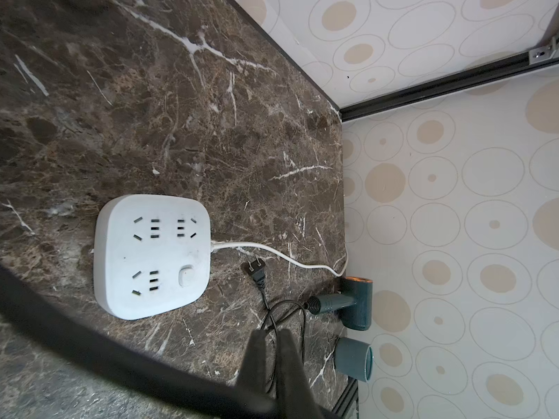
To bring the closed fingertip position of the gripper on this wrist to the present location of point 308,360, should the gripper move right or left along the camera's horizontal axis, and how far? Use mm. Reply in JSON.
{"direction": "right", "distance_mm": 61}

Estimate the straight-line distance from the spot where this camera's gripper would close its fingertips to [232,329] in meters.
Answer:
0.243

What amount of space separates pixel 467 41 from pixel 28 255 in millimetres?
723

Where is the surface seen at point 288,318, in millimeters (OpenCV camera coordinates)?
(15, 177, 409)

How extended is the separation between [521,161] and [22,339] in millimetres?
814

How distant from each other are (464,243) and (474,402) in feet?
1.116

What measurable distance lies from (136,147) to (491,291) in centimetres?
72.9

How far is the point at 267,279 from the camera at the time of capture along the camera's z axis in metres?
0.375

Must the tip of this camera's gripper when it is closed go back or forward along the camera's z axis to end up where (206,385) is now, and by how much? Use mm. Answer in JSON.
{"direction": "back", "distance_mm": 37}

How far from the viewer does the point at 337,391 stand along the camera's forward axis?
588 millimetres

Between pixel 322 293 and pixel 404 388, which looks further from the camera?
pixel 404 388

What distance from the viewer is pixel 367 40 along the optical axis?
18.75 inches

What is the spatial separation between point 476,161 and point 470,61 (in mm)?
208

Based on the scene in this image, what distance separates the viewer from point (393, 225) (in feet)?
2.190

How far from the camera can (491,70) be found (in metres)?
0.547

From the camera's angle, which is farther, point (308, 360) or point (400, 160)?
point (400, 160)

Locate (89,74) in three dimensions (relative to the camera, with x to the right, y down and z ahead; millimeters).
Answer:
(-159, -106, 188)

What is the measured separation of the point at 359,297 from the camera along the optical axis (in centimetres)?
57.6

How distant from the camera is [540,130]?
20.46 inches

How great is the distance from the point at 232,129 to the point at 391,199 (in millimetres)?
519

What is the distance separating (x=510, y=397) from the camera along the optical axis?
52.9 cm

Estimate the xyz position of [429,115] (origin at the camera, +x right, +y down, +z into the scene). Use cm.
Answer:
(38.9, -22.9, 63.3)

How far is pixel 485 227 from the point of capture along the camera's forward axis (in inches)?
22.06

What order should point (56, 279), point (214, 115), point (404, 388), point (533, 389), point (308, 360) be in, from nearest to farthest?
point (56, 279) → point (214, 115) → point (308, 360) → point (533, 389) → point (404, 388)

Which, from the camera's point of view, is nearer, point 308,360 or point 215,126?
point 215,126

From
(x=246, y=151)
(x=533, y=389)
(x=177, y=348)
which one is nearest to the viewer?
(x=177, y=348)

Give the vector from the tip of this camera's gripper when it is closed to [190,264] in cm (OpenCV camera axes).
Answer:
(-8.3, 0.1, 13.3)
